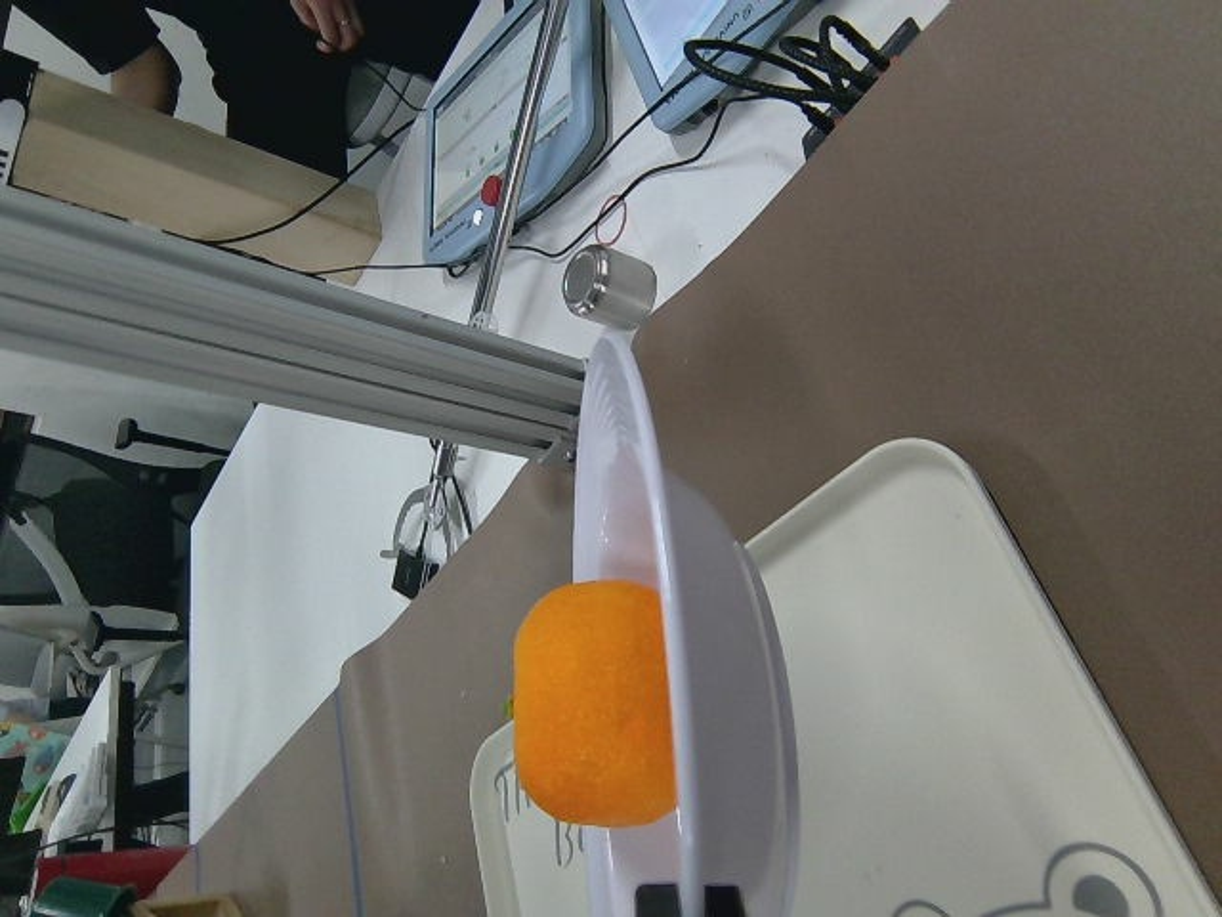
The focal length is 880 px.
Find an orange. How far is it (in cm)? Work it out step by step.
Position in the image: (592, 702)
Edge pixels: (581, 582), (599, 824)
Apparent size = √((599 − 581)² + (824 − 582)²) = 243 px
Physical size ≈ 5.6 cm
Depth = focal length × physical size ÷ apparent size = 880 × 5.6 ÷ 243 = 20.3 cm
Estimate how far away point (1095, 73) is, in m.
0.33
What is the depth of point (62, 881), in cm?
80.4
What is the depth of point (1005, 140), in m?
0.35
